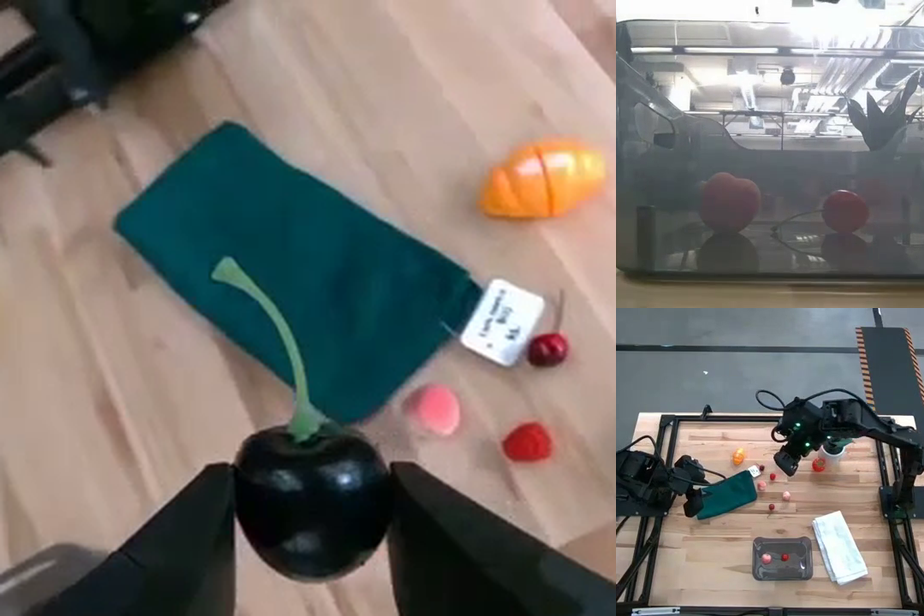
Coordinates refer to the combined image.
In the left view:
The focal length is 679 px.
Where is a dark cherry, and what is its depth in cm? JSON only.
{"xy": [310, 501], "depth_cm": 9.7}
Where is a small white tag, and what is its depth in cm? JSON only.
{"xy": [501, 320], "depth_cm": 42.1}
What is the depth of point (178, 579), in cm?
6.8
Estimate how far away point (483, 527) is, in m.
0.080
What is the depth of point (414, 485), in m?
0.095
